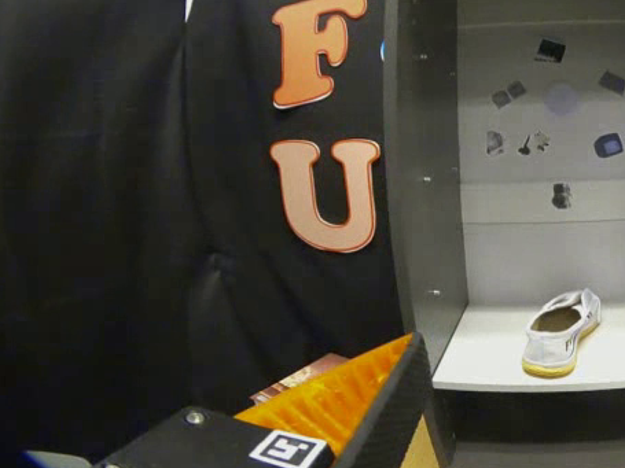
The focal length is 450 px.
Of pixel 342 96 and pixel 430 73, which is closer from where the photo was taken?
pixel 430 73

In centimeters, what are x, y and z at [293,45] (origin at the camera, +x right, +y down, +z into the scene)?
(-7.7, -47.8, 97.5)

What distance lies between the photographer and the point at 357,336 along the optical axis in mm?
1049

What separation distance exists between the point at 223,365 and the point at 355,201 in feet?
2.056

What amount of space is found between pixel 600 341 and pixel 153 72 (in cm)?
115.8

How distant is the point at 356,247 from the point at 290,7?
2.146ft

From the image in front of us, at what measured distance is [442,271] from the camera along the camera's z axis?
0.572 m

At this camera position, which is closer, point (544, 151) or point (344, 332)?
point (544, 151)

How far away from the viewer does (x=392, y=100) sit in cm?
41.7

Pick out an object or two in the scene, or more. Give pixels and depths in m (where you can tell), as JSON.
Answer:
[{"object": "square marker tag", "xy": [289, 449], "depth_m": 0.093}, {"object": "black cloth wall", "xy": [57, 164]}]

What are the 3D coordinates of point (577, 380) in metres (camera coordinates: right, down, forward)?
(0.269, 0.205, 0.423)

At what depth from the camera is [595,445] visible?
0.480 meters

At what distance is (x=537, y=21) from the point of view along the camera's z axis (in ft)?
1.817

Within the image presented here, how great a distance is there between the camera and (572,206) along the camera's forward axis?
0.594m

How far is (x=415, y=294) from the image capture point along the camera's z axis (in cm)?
47.0

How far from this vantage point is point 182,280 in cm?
111.7

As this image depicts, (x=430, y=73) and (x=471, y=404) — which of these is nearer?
(x=430, y=73)

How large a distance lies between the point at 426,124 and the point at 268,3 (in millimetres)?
751
